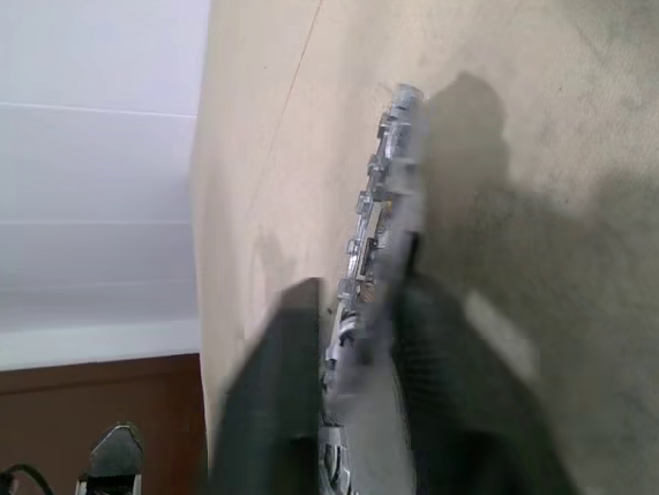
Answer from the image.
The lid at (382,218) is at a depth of 89 millimetres.
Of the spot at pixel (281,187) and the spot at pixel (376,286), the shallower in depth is the spot at pixel (376,286).
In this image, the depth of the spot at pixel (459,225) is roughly 108 millimetres.
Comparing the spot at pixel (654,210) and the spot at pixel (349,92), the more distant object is the spot at pixel (349,92).
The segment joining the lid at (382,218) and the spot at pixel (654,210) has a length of 43 millimetres.
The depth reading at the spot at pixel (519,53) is 94 millimetres.
